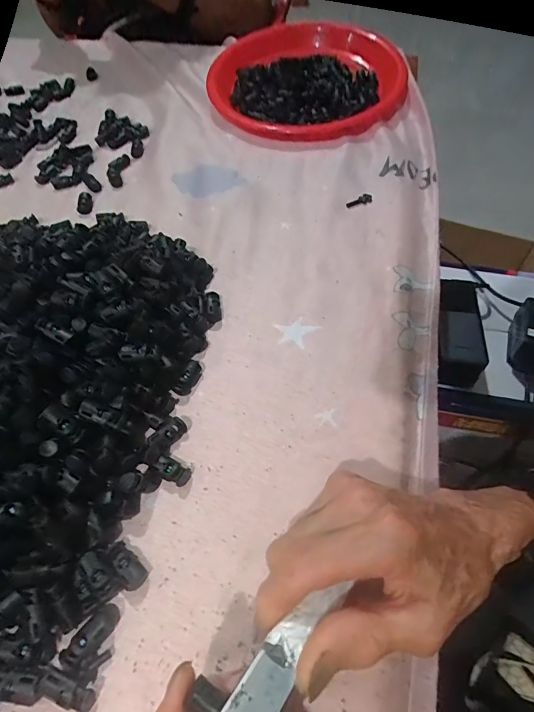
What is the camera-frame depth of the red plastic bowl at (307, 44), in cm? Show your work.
Edges: (206, 79), (408, 79)
True span across the view ≈ 27.8 cm
Span in pixels = 408 - 206 = 202 px
Focal length ≈ 410 px
Depth = focal length × true span / span in pixels = 410 × 27.8 / 202 = 56.4 cm
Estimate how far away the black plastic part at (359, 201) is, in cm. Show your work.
Edges: (345, 206), (372, 196)
True span across the view ≈ 3.0 cm
Span in pixels = √((372 - 345)² + (206 - 196)²) = 29 px
Depth = focal length × true span / span in pixels = 410 × 3.0 / 29 = 42.4 cm
